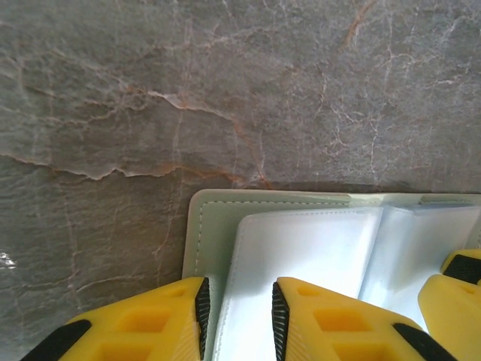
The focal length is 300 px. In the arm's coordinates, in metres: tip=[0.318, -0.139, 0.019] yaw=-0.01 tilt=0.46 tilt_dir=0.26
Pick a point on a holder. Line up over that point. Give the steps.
Holder: at (218, 218)
Spot straight below the gripper: (234, 282)
Gap right in the image ~ -0.004 m
Gap up in the image ~ 0.022 m
Image right, in the arm's axes = (cos(yaw), sin(yaw)) = (cos(-0.01), sin(-0.01)) = (1.000, -0.010)
Image up, in the arm's axes = (-sin(yaw), cos(yaw)) = (0.010, 1.000)
Move = gap right * image right + gap up * image up = -0.004 * (1.000, -0.010) + 0.022 * (0.010, 1.000) = (-0.004, 0.022) m
Goal = tip + move = (0.318, -0.139) + (-0.004, 0.022) = (0.314, -0.117) m
Distance to move = sqrt((-0.004)**2 + 0.022**2) = 0.022 m
Lined up already (within 0.02 m)? 0.022 >= 0.02, so no
